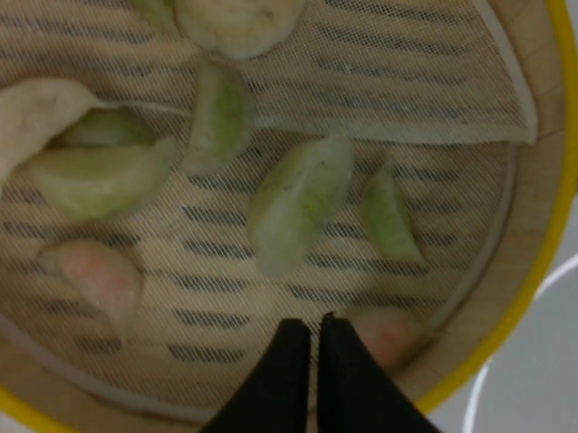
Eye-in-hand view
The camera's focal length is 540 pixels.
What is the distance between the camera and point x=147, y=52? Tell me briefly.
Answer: Measured from the camera, point x=147, y=52 is 221 mm away.
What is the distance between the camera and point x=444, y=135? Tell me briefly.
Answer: Measured from the camera, point x=444, y=135 is 225 mm away.
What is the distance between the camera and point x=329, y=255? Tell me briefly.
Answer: Measured from the camera, point x=329, y=255 is 222 mm away.
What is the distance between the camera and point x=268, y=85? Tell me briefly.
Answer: Measured from the camera, point x=268, y=85 is 228 mm away.
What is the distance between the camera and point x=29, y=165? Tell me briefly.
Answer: Measured from the camera, point x=29, y=165 is 199 mm away.
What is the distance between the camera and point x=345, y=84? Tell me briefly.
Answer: Measured from the camera, point x=345, y=84 is 227 mm away.
